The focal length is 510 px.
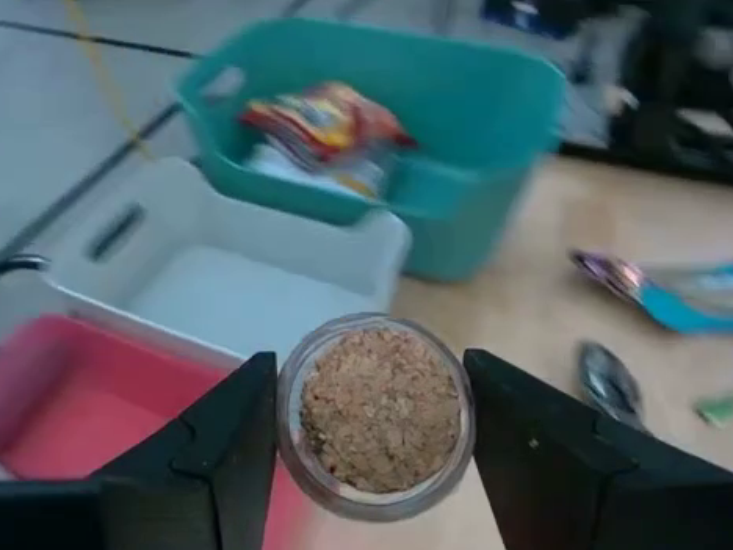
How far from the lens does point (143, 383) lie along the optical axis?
29.9 cm

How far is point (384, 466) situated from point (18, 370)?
0.279 m

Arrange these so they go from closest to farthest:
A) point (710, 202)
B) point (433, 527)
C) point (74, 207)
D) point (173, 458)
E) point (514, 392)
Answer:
point (173, 458) → point (514, 392) → point (433, 527) → point (710, 202) → point (74, 207)

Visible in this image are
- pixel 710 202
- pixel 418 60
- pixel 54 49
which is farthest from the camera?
pixel 54 49

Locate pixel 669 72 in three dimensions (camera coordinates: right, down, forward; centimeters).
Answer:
(26.2, -17.5, 46.5)

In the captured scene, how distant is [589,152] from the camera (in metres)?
0.525

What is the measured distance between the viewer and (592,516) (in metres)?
0.065

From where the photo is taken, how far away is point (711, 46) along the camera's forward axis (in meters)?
0.448

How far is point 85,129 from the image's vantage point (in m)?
2.051

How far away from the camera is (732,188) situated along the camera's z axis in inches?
20.02

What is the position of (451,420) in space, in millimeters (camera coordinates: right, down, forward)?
(14, 25, 89)

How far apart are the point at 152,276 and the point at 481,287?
25.4cm

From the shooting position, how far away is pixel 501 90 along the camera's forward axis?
17.18 inches

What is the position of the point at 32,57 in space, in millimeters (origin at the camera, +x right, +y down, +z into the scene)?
(-1772, -1156, 2520)

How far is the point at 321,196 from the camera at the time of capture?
1.174ft

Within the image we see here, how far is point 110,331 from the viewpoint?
0.273 m

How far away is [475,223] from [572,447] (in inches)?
11.33

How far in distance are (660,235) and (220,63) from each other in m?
0.401

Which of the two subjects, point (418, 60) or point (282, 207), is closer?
point (282, 207)

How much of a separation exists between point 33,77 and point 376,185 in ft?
8.846

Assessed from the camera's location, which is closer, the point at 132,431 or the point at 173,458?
the point at 173,458

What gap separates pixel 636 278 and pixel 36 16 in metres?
3.669

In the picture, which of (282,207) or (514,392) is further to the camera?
(282,207)
